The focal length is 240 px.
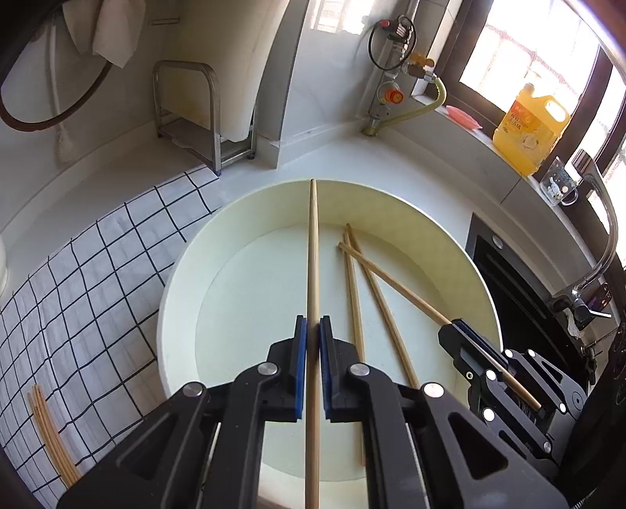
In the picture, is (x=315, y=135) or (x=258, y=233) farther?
(x=315, y=135)

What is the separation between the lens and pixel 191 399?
0.197 ft

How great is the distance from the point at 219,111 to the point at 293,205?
0.519 feet

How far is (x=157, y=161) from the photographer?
0.32 metres

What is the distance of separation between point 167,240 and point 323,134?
12.80 inches

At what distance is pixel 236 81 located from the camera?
0.666ft

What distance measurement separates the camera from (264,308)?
202 millimetres

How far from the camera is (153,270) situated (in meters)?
0.22

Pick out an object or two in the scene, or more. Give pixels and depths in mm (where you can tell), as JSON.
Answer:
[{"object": "long chopstick", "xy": [313, 274], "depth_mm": 142}, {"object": "cream basin", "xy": [172, 313], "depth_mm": 135}, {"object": "checked cloth", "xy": [78, 282]}, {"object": "white counter", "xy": [411, 165], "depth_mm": 474}]

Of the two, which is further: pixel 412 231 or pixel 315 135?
pixel 315 135

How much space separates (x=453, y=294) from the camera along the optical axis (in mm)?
235

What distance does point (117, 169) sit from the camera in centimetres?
29.2

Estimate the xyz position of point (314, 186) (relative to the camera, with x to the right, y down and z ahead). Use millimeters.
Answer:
(2, -63, 193)

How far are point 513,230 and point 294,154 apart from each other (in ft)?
1.74

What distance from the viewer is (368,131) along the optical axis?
0.49 meters

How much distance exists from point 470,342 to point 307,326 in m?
0.10

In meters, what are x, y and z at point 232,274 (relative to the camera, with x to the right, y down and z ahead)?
(-0.073, 0.011, 0.212)

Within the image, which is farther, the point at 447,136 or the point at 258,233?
the point at 447,136
